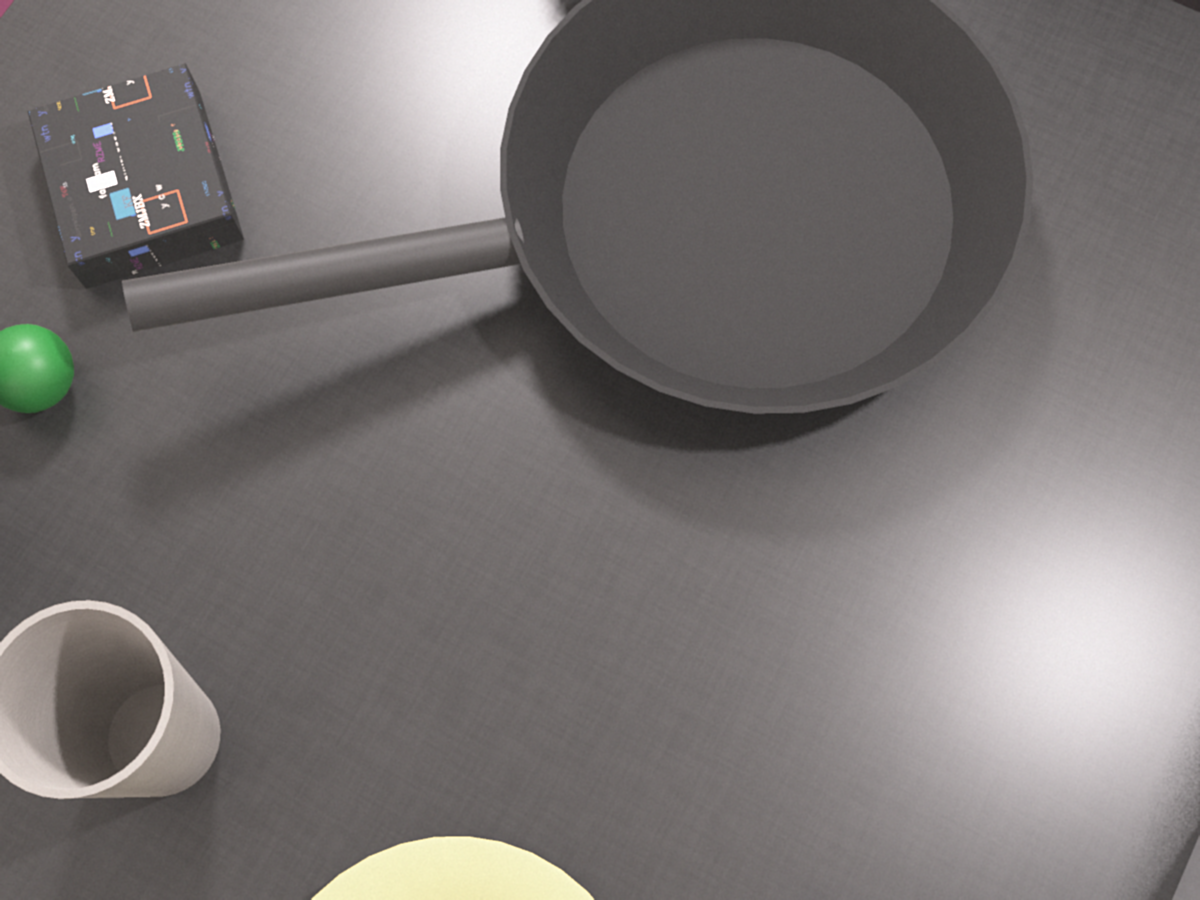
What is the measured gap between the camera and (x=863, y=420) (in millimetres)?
680

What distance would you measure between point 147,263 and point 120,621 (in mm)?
215

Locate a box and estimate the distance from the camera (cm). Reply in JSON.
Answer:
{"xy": [134, 176], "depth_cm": 69.4}

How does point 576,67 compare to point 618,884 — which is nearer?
point 618,884

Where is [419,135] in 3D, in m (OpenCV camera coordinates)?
(-0.088, -0.154, 0.729)

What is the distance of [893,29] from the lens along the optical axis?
2.344ft

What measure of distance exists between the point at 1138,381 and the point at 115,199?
479mm

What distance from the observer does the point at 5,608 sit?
2.156 feet

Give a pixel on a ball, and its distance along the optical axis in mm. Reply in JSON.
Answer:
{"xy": [33, 368], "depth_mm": 654}

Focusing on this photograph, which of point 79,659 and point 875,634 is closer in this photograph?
point 79,659

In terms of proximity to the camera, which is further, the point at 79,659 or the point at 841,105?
the point at 841,105

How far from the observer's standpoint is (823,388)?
0.664 m

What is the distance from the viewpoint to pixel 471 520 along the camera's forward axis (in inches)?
26.27

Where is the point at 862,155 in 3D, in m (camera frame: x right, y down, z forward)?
(0.127, -0.142, 0.718)

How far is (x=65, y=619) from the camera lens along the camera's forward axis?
553mm

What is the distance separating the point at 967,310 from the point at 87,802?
1.425ft

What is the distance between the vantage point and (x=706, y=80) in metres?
0.732

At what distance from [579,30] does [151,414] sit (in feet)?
0.879

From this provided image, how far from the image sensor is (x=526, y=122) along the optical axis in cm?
69.0
